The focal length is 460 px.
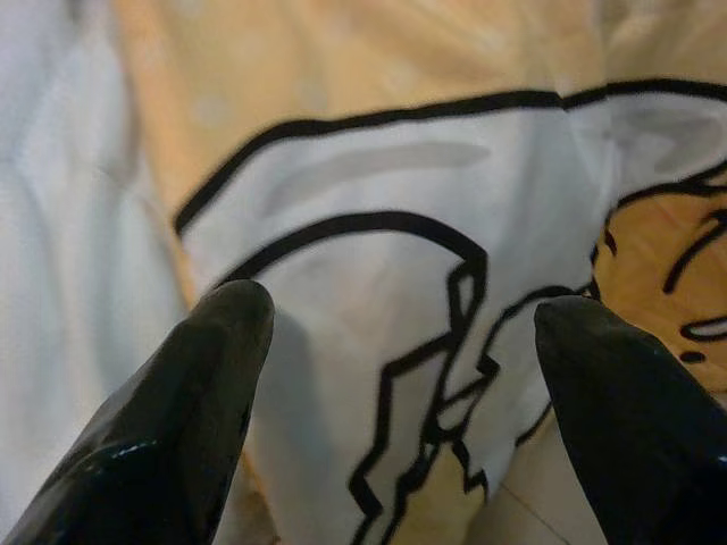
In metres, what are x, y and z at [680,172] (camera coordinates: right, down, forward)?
(0.154, -0.051, 0.224)

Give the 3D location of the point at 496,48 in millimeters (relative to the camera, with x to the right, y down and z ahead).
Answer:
(43, -75, 151)

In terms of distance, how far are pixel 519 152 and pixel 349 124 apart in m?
0.064

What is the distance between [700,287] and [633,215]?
5.8cm

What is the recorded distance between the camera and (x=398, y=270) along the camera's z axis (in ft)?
0.448

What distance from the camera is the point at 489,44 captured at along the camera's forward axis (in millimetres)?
150

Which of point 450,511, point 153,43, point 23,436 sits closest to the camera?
point 23,436

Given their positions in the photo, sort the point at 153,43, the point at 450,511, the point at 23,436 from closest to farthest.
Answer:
the point at 23,436 < the point at 153,43 < the point at 450,511

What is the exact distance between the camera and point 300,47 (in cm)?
13.8

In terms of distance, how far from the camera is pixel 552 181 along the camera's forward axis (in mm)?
176

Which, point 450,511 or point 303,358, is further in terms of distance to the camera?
point 450,511

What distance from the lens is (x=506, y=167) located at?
157 mm

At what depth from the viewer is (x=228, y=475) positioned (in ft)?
0.255

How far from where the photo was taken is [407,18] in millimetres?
144

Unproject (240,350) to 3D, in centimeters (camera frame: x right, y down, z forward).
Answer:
(-2.2, 1.3, 8.1)

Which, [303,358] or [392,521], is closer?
[303,358]

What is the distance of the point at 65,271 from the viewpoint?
0.117 m

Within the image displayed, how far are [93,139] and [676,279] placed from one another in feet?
0.919

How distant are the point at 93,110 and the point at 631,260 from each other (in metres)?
0.258

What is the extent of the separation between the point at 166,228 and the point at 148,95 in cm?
4.0

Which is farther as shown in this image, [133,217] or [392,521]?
[392,521]

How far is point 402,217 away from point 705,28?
0.169m

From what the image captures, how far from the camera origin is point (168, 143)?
12.2cm
